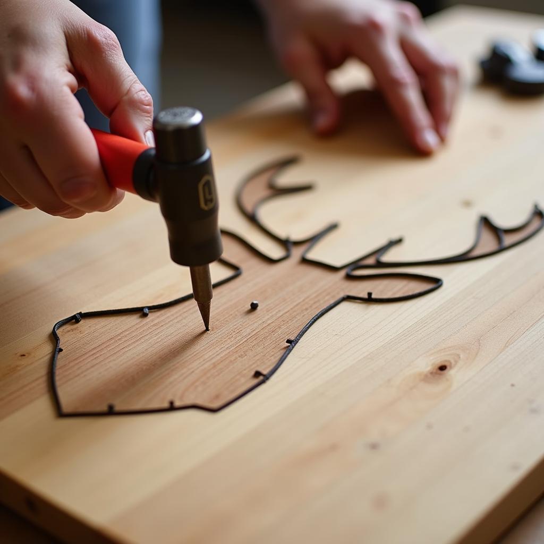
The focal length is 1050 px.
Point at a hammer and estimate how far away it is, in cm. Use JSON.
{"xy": [174, 188], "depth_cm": 51.7}
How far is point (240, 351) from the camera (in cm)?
58.1
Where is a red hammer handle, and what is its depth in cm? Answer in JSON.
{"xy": [118, 158], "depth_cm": 53.7}
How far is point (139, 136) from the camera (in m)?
0.569
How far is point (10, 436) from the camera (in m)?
0.528
